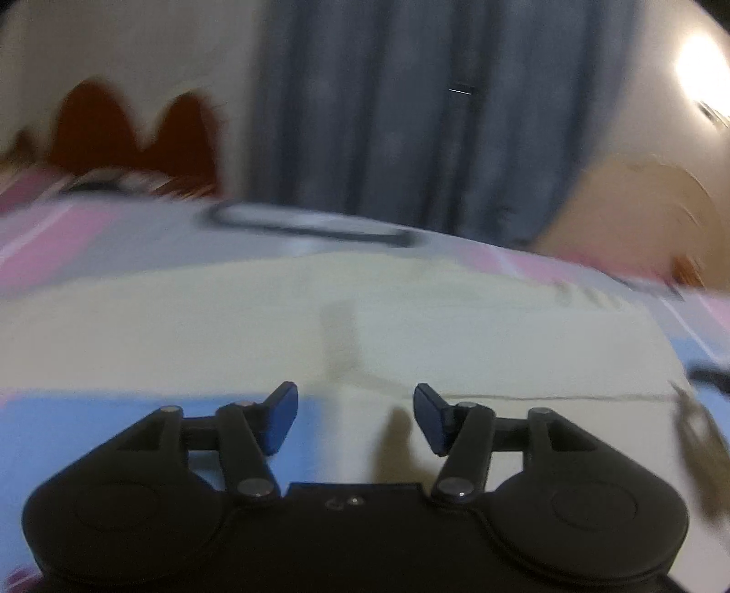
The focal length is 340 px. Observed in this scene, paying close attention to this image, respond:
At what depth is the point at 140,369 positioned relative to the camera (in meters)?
0.170

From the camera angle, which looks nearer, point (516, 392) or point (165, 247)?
point (516, 392)

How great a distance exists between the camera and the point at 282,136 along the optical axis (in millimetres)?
1022

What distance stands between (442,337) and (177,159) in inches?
48.97

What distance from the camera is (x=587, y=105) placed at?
0.868m

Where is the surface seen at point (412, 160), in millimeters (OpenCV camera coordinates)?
(199, -528, 1112)

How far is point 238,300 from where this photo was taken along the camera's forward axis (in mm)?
235

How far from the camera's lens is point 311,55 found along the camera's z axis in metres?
0.851

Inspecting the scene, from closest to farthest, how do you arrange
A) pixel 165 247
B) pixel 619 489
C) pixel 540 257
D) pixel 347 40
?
pixel 619 489 < pixel 165 247 < pixel 540 257 < pixel 347 40

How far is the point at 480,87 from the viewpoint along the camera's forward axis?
3.075 feet

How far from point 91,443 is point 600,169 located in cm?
165.8

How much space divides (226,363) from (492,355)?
17.8 centimetres

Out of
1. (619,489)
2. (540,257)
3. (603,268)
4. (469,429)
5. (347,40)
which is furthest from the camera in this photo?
(603,268)

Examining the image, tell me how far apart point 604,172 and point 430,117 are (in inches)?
32.30

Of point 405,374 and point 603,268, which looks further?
point 603,268

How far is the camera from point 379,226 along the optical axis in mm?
380

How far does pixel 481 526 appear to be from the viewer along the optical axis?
0.161 ft

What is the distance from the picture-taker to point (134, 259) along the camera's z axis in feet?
0.835

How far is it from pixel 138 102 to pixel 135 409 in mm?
1352

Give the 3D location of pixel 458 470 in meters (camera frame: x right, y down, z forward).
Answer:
(0.023, 0.036, 0.068)

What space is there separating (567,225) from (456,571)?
154.3cm

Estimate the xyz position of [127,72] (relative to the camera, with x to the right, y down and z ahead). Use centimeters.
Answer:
(-89.6, -92.9, 84.3)

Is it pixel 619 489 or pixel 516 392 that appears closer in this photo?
pixel 619 489
